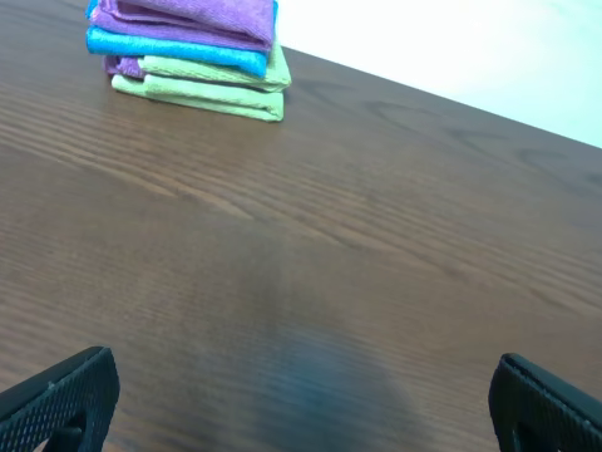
Which lies at the greater depth: pixel column 311, row 315 or the pale green cloth at column 211, row 92? Tell me briefly. The pale green cloth at column 211, row 92 is deeper.
What's the camera's distance to the table at column 399, row 226, in metres? Tell me briefly. I'd say 0.358 m.
How much distance separates the camera from the blue cloth at column 178, row 47, in metres? Tell me briefly. Somewhere near 0.363 m.
